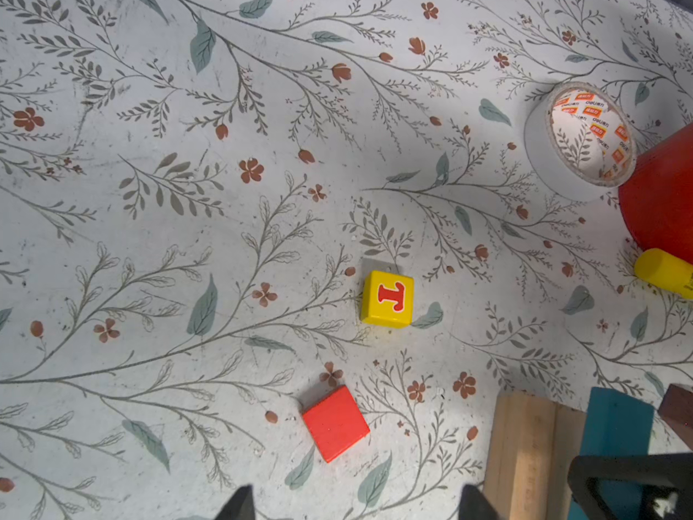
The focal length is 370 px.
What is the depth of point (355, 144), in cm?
27.3
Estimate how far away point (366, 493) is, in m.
0.22
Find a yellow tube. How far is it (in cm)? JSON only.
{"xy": [661, 269], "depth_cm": 29.5}
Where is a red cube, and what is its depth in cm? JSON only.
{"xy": [334, 421], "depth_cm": 21.4}
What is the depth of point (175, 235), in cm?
22.7
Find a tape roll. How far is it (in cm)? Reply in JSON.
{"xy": [580, 145], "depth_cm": 33.3}
